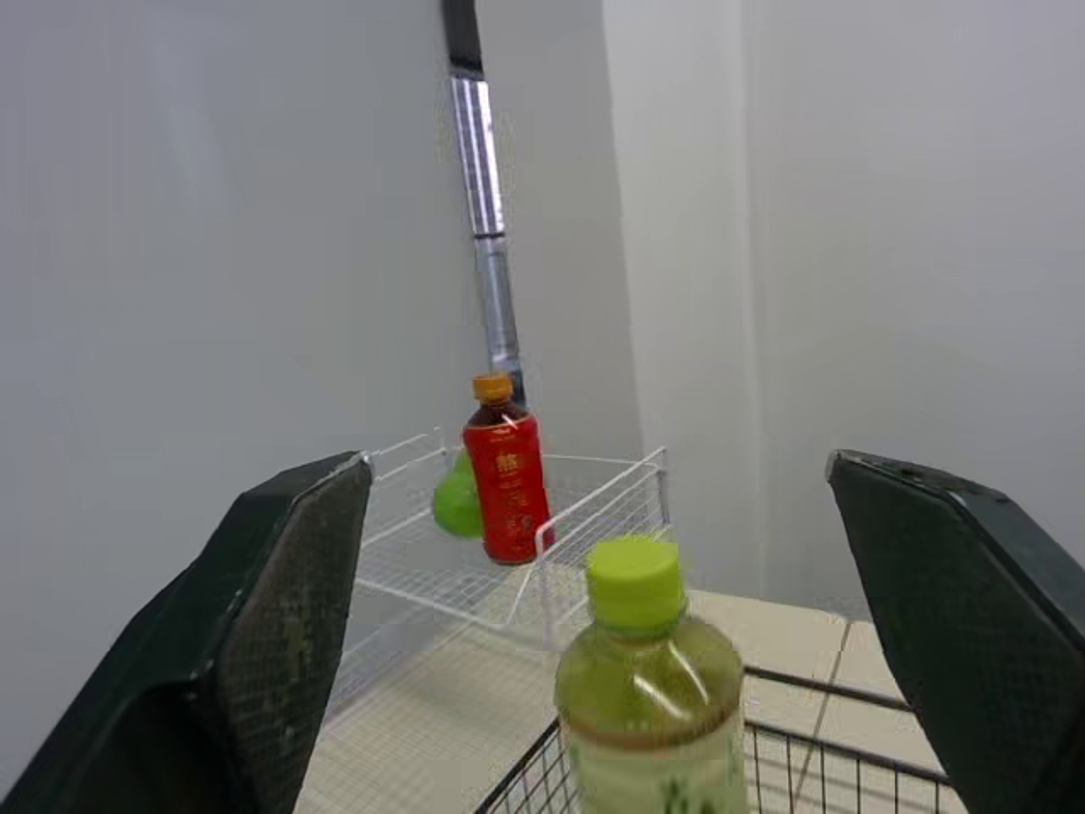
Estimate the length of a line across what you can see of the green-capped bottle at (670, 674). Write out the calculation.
True size ≈ 5.8 cm
Edges: (557, 679), (742, 672)
Size in pixels = √((742 − 557)² + (679 − 672)²) = 185 px
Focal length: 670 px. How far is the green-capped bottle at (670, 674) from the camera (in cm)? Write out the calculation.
Depth = focal length × true size ÷ size in pixels = 670 × 5.8 ÷ 185 = 21.0 cm
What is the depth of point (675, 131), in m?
0.823
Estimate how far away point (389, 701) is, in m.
0.608
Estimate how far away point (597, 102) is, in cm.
74.8
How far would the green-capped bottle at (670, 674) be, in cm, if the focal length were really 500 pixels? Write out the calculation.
Depth = focal length × true size ÷ size in pixels = 500 × 5.8 ÷ 185 = 15.7 cm
